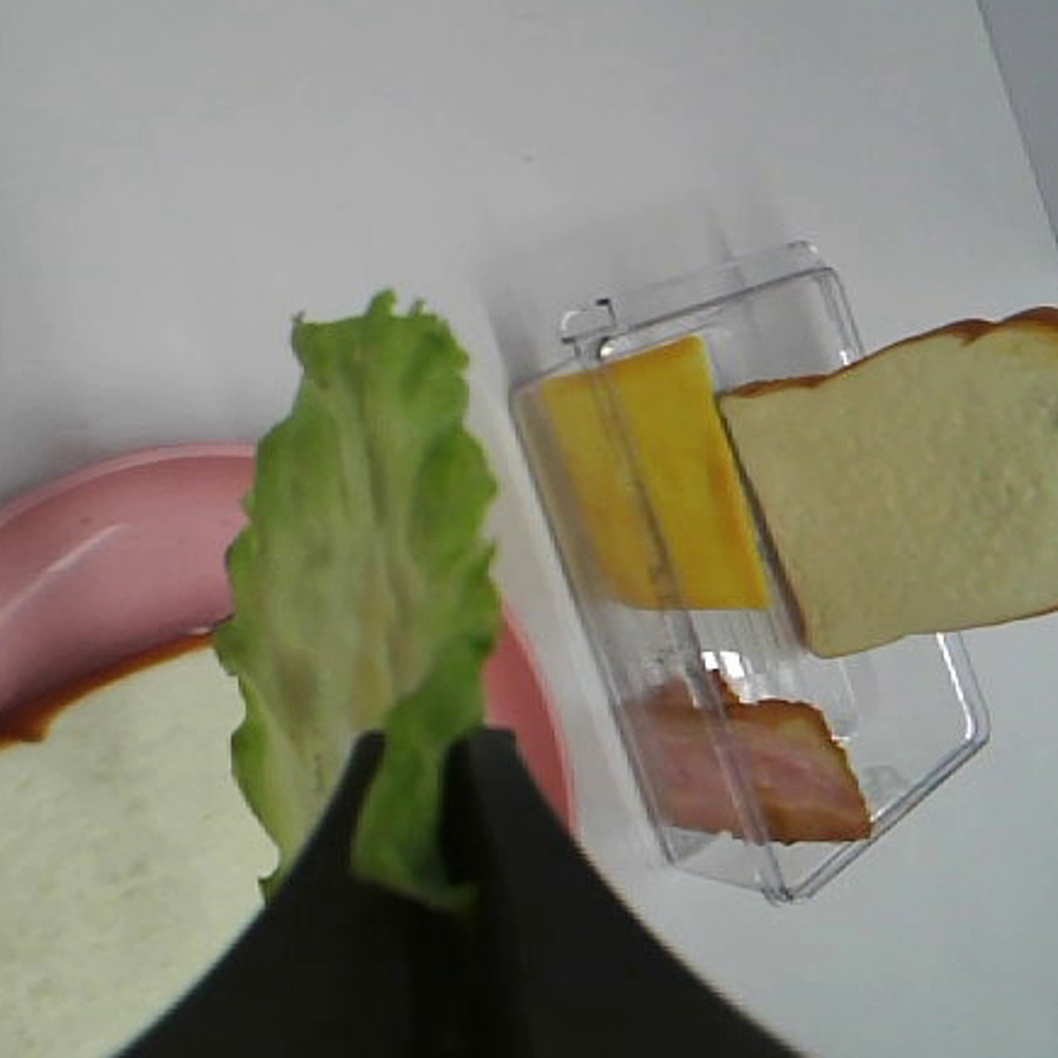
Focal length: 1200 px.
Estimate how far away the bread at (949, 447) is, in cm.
40.9
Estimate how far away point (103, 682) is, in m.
0.29
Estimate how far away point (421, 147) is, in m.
0.41
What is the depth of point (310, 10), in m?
0.39
